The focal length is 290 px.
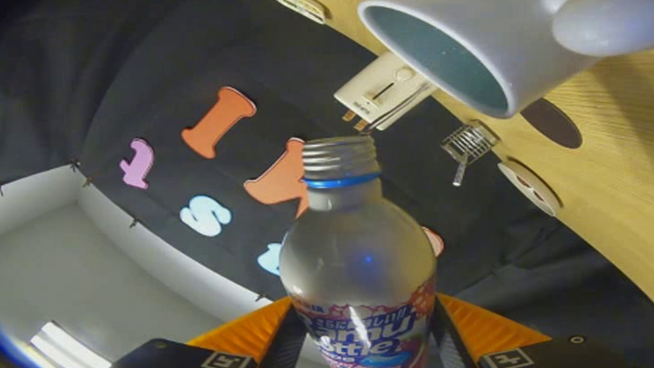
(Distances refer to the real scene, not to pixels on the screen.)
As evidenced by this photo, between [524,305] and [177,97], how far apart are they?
1.708m

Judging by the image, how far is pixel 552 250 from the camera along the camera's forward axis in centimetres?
105.4

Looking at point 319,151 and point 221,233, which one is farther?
point 221,233

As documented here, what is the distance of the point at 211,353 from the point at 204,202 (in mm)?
1098

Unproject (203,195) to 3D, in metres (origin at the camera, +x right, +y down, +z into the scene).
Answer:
(-0.477, 0.045, 1.064)

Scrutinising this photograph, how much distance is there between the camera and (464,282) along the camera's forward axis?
1.290 m

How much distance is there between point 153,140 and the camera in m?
0.963

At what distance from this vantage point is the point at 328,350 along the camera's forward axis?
0.371 ft

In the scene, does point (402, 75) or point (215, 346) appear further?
point (402, 75)

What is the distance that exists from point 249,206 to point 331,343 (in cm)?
101.5

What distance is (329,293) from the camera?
97mm

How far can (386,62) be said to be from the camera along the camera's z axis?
47.3cm

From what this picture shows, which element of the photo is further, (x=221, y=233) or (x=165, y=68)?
(x=221, y=233)

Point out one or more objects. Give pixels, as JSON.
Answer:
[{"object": "clear plastic bottle", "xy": [358, 268]}, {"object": "white mug", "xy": [495, 26]}, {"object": "dark round coaster", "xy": [552, 123]}]

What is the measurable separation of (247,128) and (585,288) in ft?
5.010

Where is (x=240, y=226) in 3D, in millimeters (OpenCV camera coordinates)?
(-348, 190, 1126)

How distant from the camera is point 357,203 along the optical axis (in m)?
0.103

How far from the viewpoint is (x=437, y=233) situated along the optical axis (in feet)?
3.727
